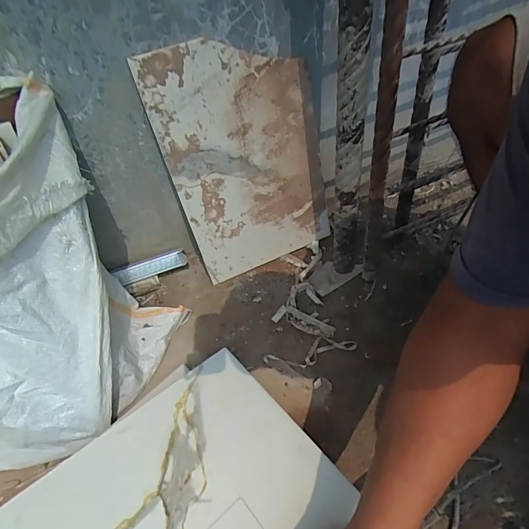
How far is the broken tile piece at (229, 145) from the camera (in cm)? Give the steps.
Endpoints: (202, 37), (283, 256)
Actual span ≈ 39.7 cm
Apparent span = √((283 - 202)² + (256 - 37)²) = 233 px
Focal length ≈ 370 px
Depth = focal length × actual span / apparent span = 370 × 39.7 / 233 = 63.0 cm
